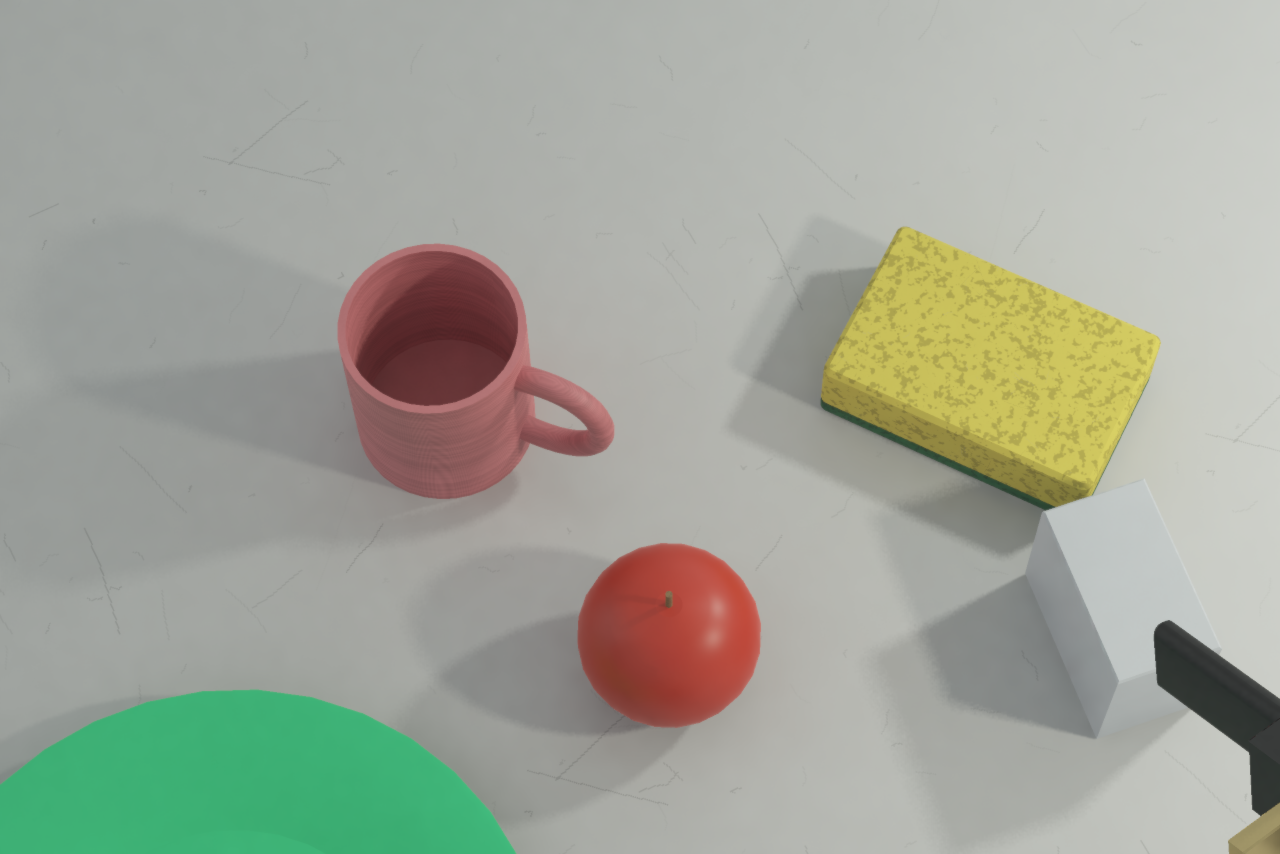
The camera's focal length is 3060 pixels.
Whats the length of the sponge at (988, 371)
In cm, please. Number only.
11.1
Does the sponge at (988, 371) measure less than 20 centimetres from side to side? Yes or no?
yes
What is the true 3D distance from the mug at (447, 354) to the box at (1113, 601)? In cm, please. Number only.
28.0
